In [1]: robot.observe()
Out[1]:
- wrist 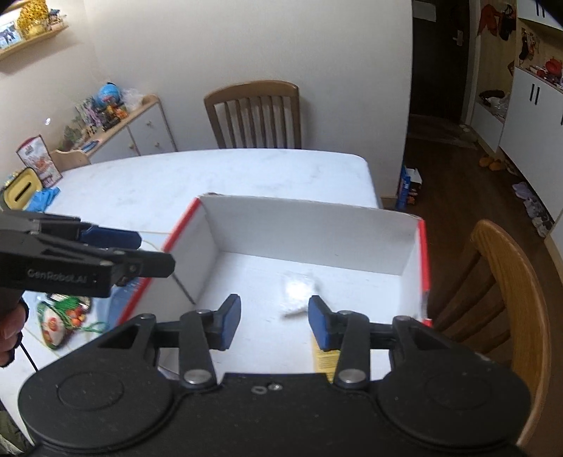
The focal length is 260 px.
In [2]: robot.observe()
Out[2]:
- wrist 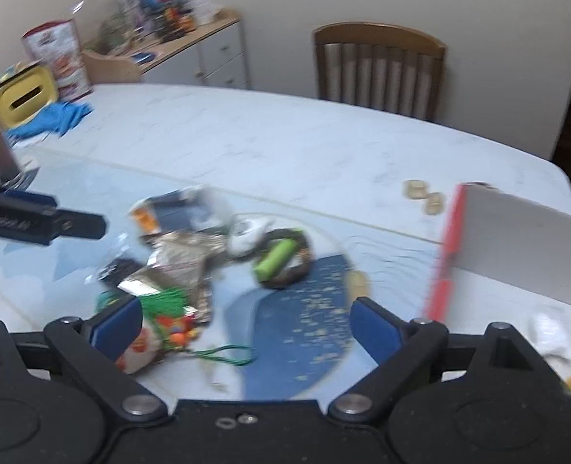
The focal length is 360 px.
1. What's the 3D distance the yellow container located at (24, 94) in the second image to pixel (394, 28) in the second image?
Approximately 1.114 meters.
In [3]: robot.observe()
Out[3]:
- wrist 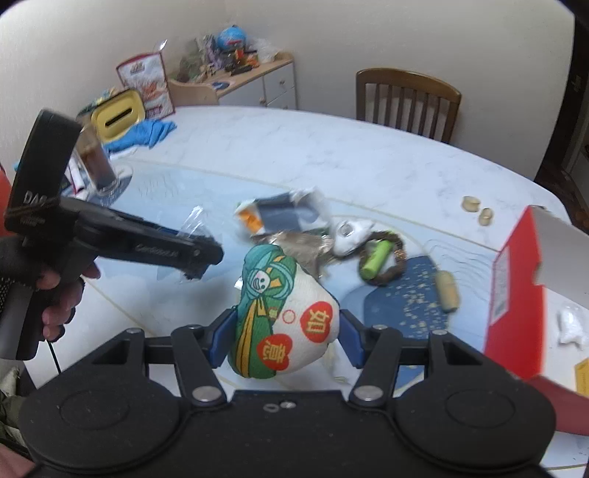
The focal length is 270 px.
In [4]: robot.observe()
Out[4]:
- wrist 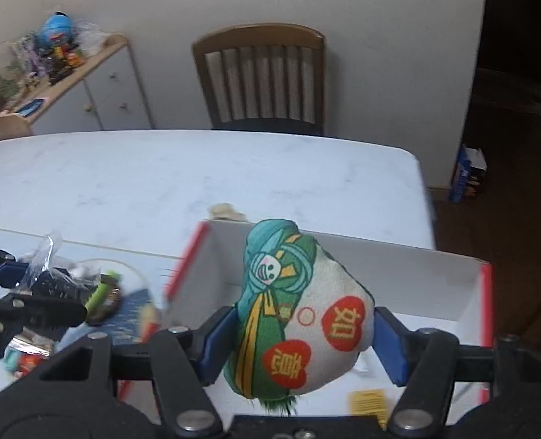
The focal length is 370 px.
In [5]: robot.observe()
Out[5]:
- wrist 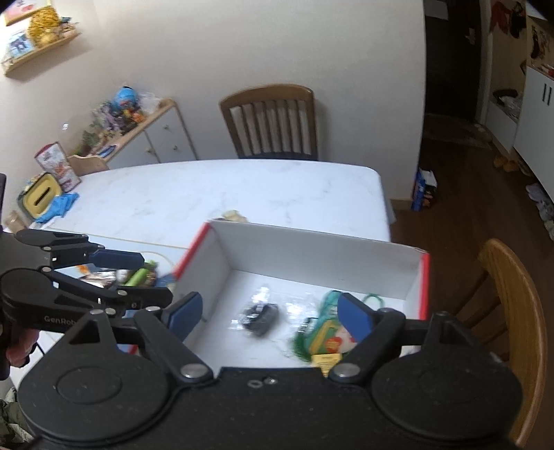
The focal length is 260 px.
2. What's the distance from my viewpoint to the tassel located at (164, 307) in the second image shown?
Approximately 0.331 meters.
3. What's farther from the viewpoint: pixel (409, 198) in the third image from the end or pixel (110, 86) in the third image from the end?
Pixel (110, 86) in the third image from the end.
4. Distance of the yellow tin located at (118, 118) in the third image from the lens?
Approximately 0.616 meters.
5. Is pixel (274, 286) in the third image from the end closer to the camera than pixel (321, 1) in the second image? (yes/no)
Yes.
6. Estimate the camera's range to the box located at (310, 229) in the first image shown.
Approximately 0.322 meters.
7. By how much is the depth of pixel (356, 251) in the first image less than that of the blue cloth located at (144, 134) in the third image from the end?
0.287 meters.
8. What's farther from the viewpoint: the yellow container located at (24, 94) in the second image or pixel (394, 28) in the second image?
Pixel (394, 28) in the second image.
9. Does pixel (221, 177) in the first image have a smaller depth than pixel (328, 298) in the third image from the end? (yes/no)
No.
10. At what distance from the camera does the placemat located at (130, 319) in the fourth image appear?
Approximately 0.427 meters.
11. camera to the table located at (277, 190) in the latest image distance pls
Approximately 0.539 meters.
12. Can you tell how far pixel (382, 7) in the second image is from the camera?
Approximately 1.028 meters.
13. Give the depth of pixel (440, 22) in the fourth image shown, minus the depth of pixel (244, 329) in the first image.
0.682 meters.
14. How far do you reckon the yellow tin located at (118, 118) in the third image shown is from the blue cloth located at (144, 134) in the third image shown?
Approximately 0.133 meters.
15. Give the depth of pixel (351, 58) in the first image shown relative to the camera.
Approximately 0.922 meters.
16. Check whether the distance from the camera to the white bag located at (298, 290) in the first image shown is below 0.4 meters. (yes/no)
Yes.
